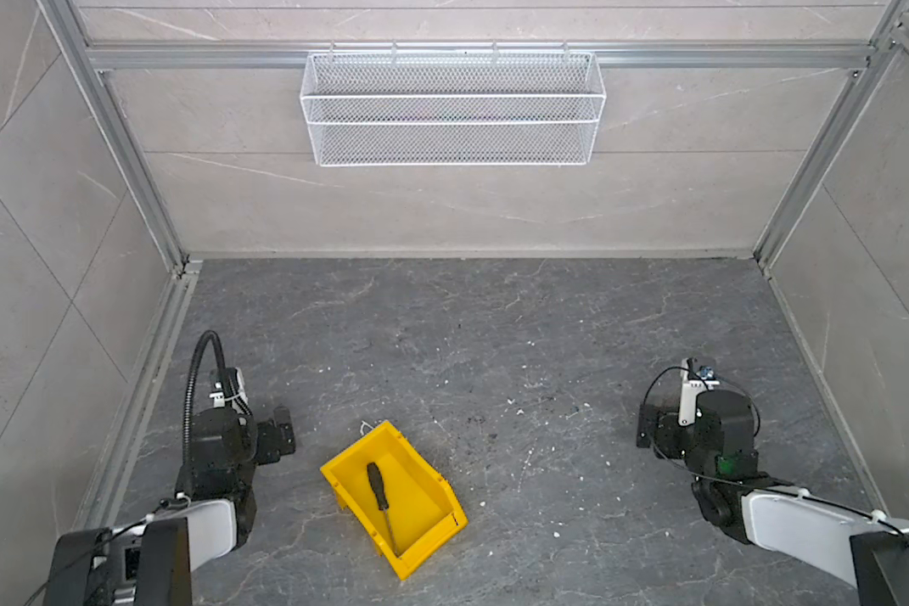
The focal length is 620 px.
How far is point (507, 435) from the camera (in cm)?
98.1
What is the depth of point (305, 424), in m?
1.00
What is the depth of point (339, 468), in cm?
86.9
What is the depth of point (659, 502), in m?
0.92
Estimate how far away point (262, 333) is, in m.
1.12
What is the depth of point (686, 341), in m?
1.11
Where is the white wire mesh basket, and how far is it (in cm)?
(372, 115), 90.4 cm
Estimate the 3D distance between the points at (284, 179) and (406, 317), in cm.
33.9
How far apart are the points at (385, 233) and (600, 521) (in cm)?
66.8
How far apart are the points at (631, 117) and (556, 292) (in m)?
0.34
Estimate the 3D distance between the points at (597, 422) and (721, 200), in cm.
51.6
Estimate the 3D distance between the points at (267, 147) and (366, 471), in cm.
58.1
